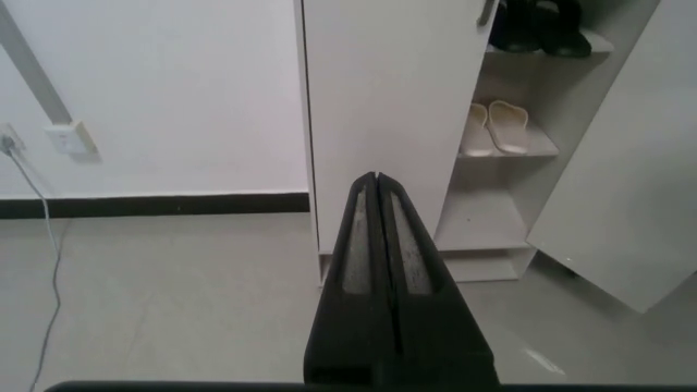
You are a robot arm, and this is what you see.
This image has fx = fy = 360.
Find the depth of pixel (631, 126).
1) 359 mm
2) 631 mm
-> 2) 631 mm
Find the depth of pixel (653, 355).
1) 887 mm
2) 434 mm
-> 1) 887 mm
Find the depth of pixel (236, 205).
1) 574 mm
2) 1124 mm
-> 2) 1124 mm
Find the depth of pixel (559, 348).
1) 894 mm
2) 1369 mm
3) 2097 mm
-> 1) 894 mm
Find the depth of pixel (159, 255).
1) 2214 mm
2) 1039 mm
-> 2) 1039 mm
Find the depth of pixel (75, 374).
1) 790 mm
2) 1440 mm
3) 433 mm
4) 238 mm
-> 1) 790 mm
